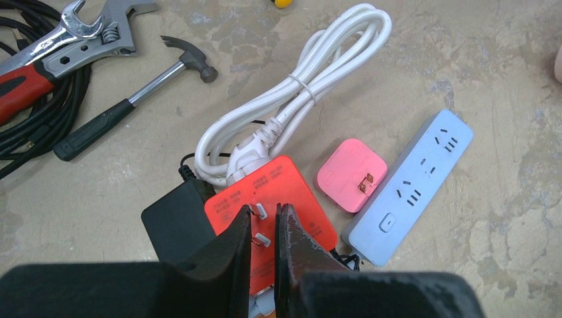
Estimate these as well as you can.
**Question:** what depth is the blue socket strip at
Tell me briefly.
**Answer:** I'd estimate 273 millimetres.

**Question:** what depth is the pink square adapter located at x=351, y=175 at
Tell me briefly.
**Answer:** I'd estimate 278 millimetres.

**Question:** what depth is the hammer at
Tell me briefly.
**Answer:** I'd estimate 273 millimetres.

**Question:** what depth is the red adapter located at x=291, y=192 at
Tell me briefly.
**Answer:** I'd estimate 155 millimetres.

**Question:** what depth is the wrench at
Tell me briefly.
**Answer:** I'd estimate 267 millimetres.

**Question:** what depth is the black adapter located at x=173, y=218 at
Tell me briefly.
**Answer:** I'd estimate 175 millimetres.

